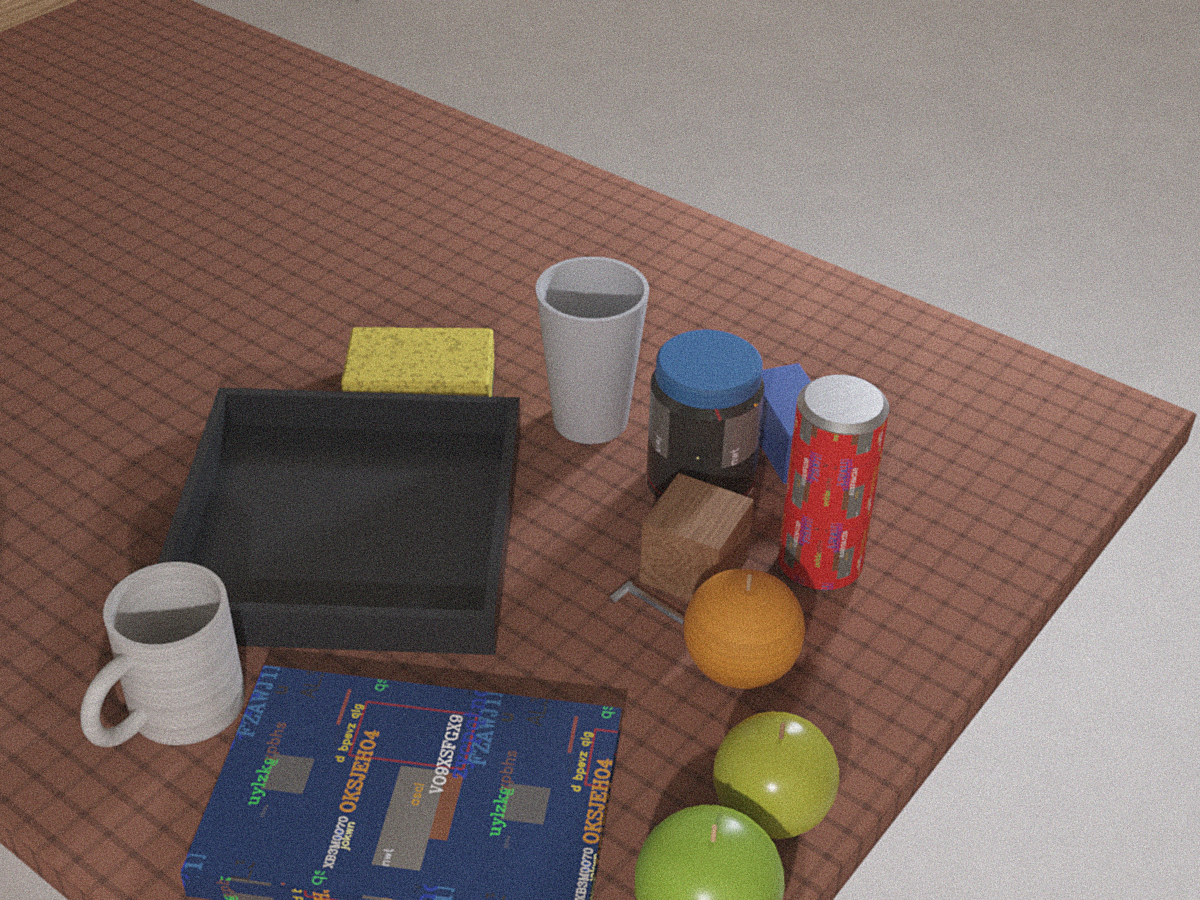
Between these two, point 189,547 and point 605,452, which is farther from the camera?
point 605,452

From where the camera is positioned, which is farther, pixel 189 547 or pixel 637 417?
pixel 637 417

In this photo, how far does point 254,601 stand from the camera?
0.969m

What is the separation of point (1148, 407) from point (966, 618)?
0.266 m

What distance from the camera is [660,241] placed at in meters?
1.286

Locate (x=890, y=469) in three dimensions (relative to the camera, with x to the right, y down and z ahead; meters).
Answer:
(0.196, 0.013, 1.076)

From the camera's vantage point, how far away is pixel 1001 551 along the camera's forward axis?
101.7cm

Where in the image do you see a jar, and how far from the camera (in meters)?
(705, 412), 0.979 meters

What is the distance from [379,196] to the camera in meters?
1.332

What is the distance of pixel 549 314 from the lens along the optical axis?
102.4 centimetres

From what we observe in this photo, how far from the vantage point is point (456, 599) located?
0.973m

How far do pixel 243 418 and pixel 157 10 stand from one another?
26.81 inches

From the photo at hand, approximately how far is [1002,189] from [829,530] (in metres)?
1.808

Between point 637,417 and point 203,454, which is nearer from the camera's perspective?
point 203,454

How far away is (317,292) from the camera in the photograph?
4.016 ft

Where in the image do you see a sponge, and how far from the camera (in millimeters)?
[420, 361], 1102 millimeters

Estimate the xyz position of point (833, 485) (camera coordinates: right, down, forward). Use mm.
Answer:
(136, 21, 926)

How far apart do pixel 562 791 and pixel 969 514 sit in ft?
1.172

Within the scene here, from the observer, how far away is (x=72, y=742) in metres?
0.888
